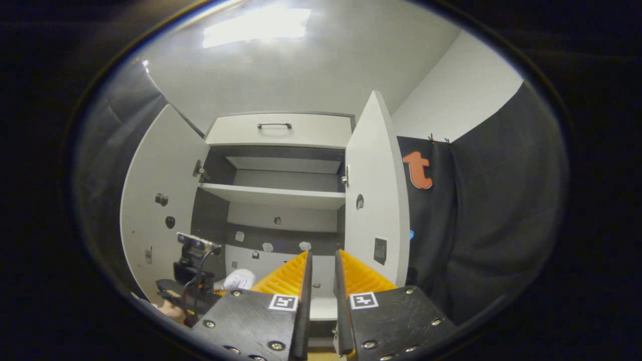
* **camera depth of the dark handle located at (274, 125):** 51.2 centimeters
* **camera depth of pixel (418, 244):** 66.3 centimeters
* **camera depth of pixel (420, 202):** 73.8 centimeters
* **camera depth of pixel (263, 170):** 72.4 centimeters
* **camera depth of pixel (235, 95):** 149.2 centimeters
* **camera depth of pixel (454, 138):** 86.9 centimeters
